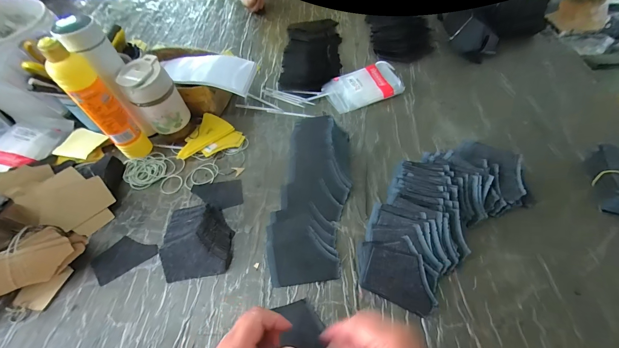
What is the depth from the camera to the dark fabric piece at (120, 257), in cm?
44.0
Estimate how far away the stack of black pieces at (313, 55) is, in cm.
72.0
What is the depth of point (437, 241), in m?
0.391
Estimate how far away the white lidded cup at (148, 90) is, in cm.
51.9
